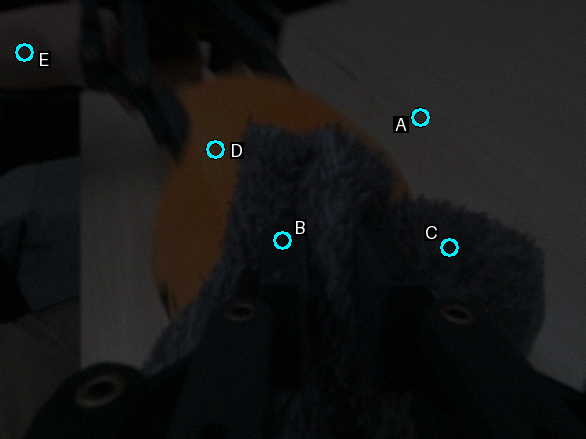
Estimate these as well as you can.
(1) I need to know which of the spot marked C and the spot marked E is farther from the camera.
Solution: the spot marked E
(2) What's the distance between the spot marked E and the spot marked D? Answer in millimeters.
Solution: 182 mm
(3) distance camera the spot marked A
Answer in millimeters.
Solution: 325 mm
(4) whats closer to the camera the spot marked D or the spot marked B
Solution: the spot marked B
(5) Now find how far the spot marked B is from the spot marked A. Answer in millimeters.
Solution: 277 mm
